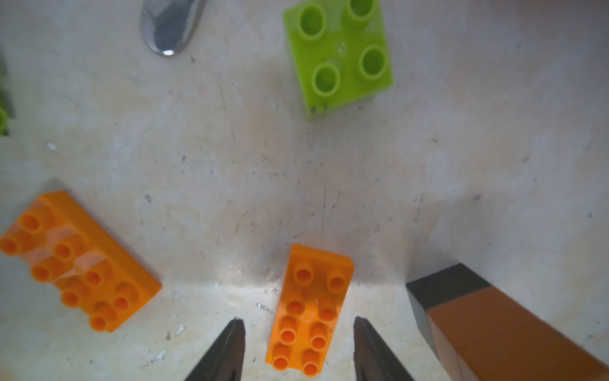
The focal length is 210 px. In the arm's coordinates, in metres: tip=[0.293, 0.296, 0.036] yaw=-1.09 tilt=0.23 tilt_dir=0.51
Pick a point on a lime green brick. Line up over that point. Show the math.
Lime green brick: at (335, 30)
Going straight down, the gripper lands at: (301, 308)
Offset right in the picture ≈ 0.011 m
Offset up in the picture ≈ 0.108 m
Picture right, in the arm's axes = (cos(yaw), sin(yaw)) = (cos(-1.09), sin(-1.09)) = (0.462, -0.887)
Picture up, in the arm's axes = (-sin(yaw), cos(yaw)) = (0.887, 0.462)
Move = offset right × picture right + offset up × picture up = 0.011 × (0.462, -0.887) + 0.108 × (0.887, 0.462) = (0.101, 0.040) m
Target = tip + move = (0.293, 0.296) + (0.101, 0.040) = (0.394, 0.336) m
Distance to move = √(0.101² + 0.040²) = 0.109 m
Already lined up (within 0.02 m)? 0.109 ≥ 0.02, so no
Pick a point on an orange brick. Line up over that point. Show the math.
Orange brick: at (75, 257)
Going straight down, the gripper lands at: (301, 308)
Offset right in the picture ≈ -0.104 m
Offset up in the picture ≈ 0.026 m
Picture right, in the arm's axes = (cos(yaw), sin(yaw)) = (cos(-1.09), sin(-1.09)) = (0.462, -0.887)
Picture up, in the arm's axes = (-sin(yaw), cos(yaw)) = (0.887, 0.462)
Move = offset right × picture right + offset up × picture up = -0.104 × (0.462, -0.887) + 0.026 × (0.887, 0.462) = (-0.025, 0.104) m
Target = tip + move = (0.293, 0.296) + (-0.025, 0.104) = (0.268, 0.400) m
Distance to move = √((-0.025)² + 0.104²) = 0.107 m
Already lined up (within 0.02 m)? 0.107 ≥ 0.02, so no
